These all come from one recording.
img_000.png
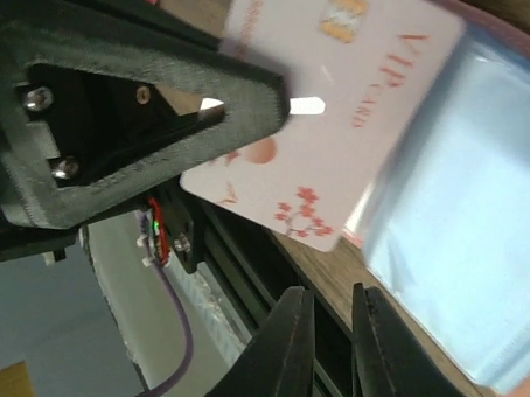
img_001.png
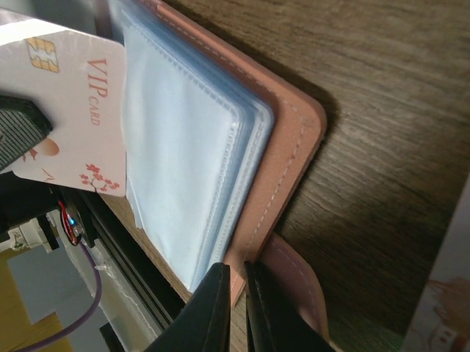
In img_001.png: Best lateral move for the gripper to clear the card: right.
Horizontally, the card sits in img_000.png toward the right.
